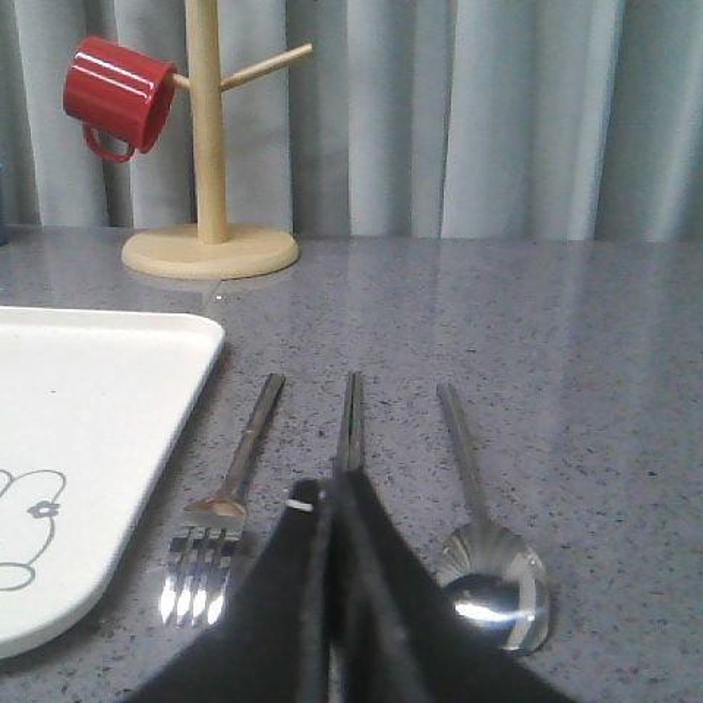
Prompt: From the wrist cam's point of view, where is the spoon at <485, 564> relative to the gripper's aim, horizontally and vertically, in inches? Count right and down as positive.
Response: 2.1, 3.7

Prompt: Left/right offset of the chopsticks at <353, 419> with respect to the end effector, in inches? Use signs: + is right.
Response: 0.5

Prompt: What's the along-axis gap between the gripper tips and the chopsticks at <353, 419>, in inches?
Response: 8.6

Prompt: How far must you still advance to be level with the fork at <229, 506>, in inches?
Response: 5.6

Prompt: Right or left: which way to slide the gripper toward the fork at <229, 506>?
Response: left

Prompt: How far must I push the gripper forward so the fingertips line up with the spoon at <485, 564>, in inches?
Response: 4.4

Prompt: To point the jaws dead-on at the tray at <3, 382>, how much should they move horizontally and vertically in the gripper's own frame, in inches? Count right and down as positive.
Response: -6.8, 3.5

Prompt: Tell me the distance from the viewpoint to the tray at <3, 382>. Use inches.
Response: 15.1

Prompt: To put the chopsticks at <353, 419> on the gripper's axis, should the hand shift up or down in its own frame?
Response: down

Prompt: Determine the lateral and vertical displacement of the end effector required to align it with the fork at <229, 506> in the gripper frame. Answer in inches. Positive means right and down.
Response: -1.6, 3.6

